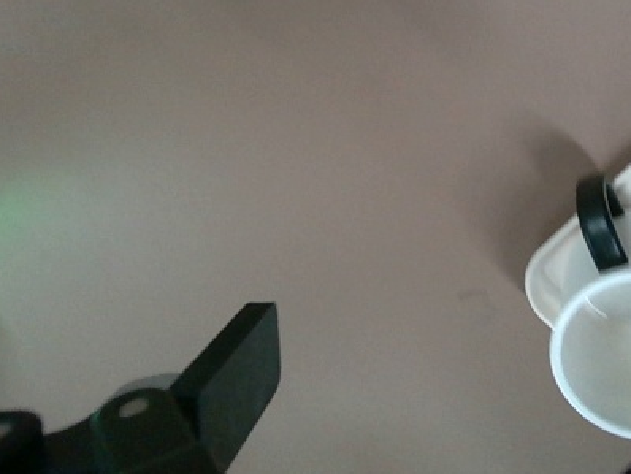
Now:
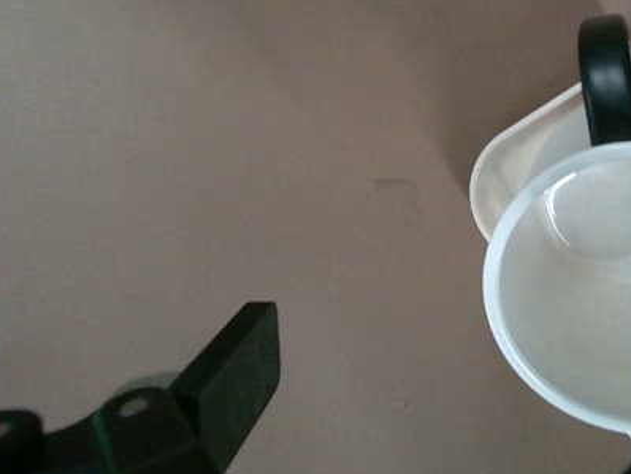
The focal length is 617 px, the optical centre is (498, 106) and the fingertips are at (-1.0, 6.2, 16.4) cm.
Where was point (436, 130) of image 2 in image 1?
[492, 251]
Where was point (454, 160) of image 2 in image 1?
[510, 271]
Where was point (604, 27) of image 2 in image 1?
[590, 185]
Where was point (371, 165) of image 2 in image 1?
[452, 282]
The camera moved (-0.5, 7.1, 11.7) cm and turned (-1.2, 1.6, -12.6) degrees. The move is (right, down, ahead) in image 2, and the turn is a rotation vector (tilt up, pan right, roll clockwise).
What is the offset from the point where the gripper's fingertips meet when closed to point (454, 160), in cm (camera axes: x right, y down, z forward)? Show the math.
Match in image 1: (510, 271)
Lens distortion: small
Corrected for the turn = (510, 271) rotated by (1.2, -1.6, 12.6) degrees = (458, 254)
Shift in y = 254 - 160 = 94 px
Pixels from centre = 254 - 106 = 148 px
Depth = (focal length * move down - pixels from centre * move ahead) / shift = (617 * 7.1 - 148 * 11.7) / 94 = (4380.7 - 1731.6) / 94 = 2649.1 / 94 = 28.2 cm
Right of the camera = (x - centre x) * depth / focal length = (454 - 498) * 28.2 / 617 = -2.0 cm
Down from the camera = (y - centre y) * depth / focal length = (160 - 106) * 28.2 / 617 = 2.5 cm
From the fingertips = (right, down, depth) - fingertips = (-2.0, 2.5, 28.2) - (-1.0, 6.2, 16.4) = (-1.0, -3.7, 11.8) cm
Between the fingers? no
